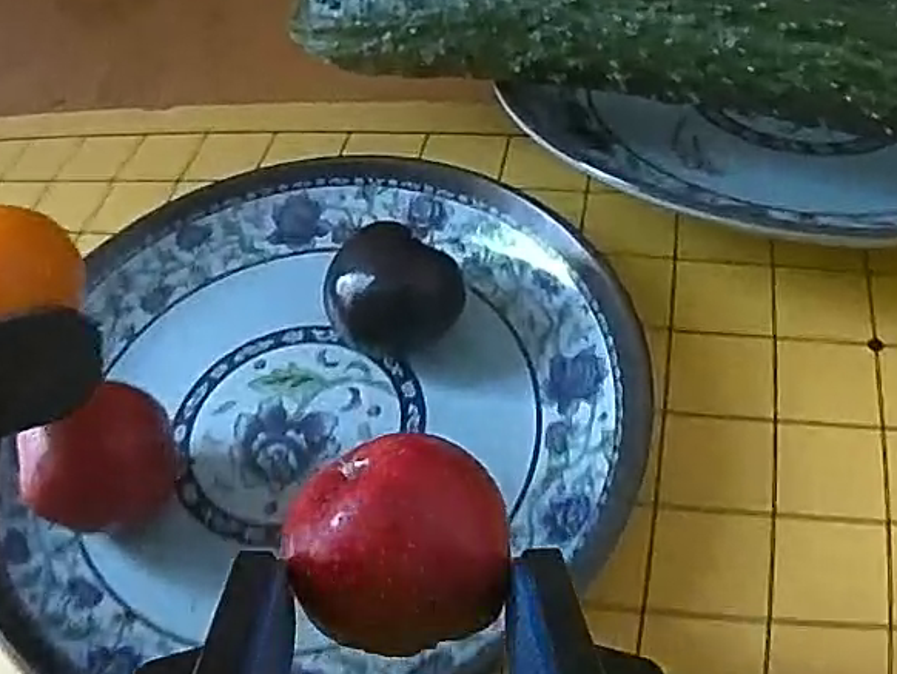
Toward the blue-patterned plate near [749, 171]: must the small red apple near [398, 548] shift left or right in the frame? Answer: Right
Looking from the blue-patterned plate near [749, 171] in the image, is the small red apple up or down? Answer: Down
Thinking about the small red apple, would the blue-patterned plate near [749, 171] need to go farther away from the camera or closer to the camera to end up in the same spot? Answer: Closer
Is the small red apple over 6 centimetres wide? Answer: No
